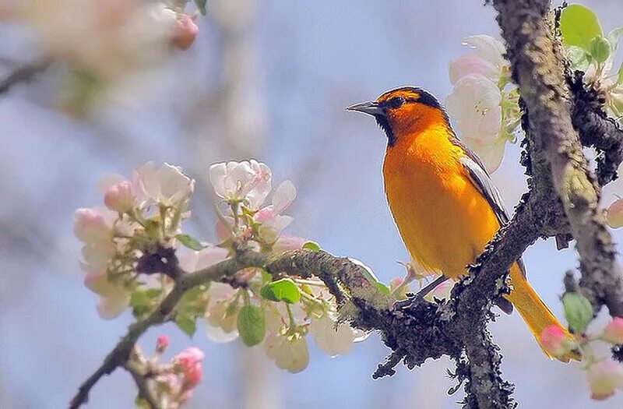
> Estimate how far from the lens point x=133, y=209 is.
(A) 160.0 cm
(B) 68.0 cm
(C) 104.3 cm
B
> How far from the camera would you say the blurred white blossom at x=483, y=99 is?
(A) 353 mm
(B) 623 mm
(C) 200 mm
B
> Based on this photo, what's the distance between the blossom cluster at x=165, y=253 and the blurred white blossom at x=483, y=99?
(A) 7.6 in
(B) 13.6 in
A
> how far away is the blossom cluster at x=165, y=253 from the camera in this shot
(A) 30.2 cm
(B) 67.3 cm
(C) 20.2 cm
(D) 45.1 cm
B
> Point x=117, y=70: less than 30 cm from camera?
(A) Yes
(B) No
B
